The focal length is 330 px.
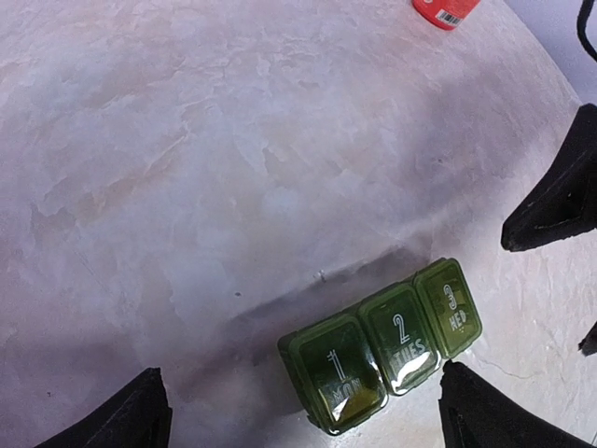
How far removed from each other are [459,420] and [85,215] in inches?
6.13

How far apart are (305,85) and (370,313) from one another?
125 mm

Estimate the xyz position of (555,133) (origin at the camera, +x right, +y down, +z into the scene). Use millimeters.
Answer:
(279, -99, 275)

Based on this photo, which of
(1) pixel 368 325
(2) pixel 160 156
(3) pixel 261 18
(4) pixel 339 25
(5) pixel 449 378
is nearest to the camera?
(5) pixel 449 378

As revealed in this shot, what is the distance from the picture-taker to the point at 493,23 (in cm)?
31.7

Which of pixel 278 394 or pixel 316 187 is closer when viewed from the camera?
pixel 278 394

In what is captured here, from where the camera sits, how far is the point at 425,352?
0.388ft

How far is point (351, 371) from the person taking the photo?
0.351ft

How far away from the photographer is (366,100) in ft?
0.603

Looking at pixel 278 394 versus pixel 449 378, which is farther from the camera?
pixel 278 394

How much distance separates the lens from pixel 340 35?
0.647 ft

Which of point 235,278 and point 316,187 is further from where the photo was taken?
point 316,187

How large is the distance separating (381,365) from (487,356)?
93 millimetres

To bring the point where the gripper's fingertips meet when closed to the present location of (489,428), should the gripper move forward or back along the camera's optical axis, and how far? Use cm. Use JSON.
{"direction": "back", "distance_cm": 3.1}

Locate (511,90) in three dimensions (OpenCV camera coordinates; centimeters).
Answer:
(21.2, -13.4, 26.3)

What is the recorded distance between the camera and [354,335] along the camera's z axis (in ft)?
0.366

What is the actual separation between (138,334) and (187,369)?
0.023 meters

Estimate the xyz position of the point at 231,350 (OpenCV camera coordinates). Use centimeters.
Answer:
(-2.6, 4.9, 12.0)

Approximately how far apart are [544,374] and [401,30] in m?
0.283

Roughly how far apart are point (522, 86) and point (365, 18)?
20.3 centimetres

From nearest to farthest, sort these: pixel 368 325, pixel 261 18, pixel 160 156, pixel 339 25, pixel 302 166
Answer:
pixel 368 325, pixel 160 156, pixel 302 166, pixel 261 18, pixel 339 25

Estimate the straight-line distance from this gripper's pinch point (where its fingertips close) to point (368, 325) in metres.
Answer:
0.034

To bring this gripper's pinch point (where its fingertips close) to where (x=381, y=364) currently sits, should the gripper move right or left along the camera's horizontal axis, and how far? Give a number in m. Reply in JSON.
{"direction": "right", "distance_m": 0.029}

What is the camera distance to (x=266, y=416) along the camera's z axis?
0.116m

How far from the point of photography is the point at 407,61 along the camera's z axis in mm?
212

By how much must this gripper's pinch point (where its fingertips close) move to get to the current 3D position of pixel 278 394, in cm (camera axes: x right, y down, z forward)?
(-1.0, 1.7, 2.6)

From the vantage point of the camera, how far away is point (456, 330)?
0.128 m
